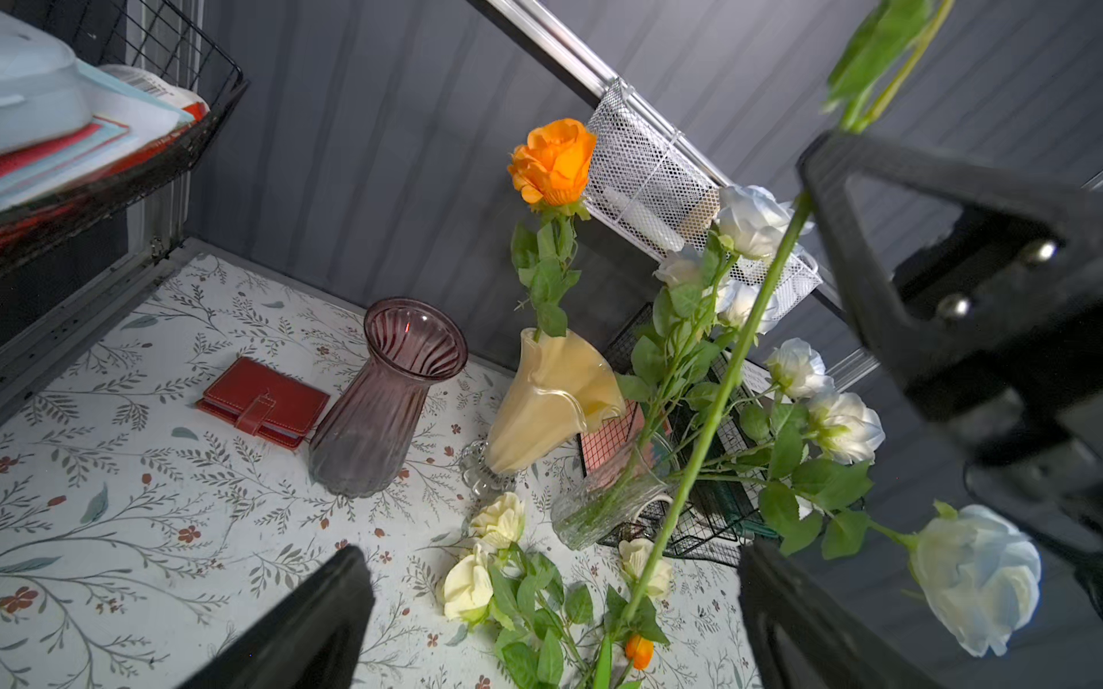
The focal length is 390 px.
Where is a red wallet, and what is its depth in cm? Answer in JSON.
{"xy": [270, 405], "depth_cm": 43.0}
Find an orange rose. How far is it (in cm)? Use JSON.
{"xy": [549, 168], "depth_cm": 31.8}
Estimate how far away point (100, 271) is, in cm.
47.8
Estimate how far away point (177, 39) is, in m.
0.411
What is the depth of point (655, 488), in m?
0.475
